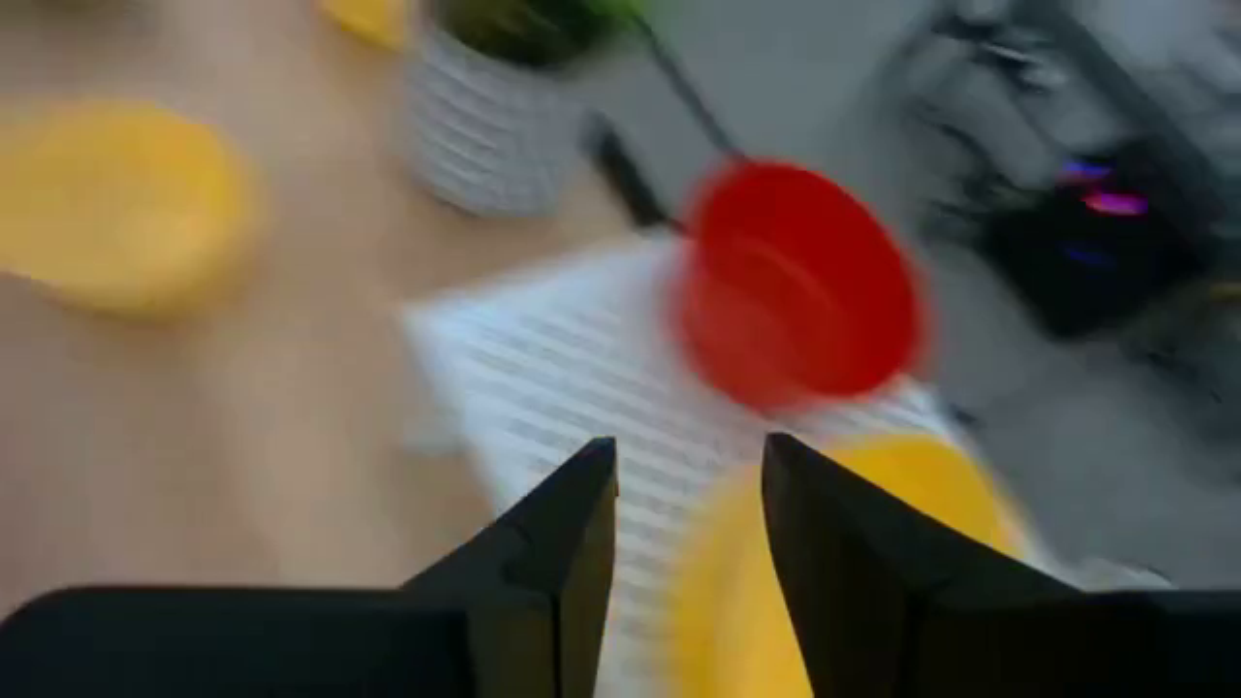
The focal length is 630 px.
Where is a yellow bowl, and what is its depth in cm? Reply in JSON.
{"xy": [127, 187], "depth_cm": 35.0}
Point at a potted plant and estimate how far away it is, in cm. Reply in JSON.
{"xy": [497, 115], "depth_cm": 36.0}
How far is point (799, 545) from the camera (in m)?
0.087
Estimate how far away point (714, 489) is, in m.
0.251
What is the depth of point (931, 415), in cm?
31.5
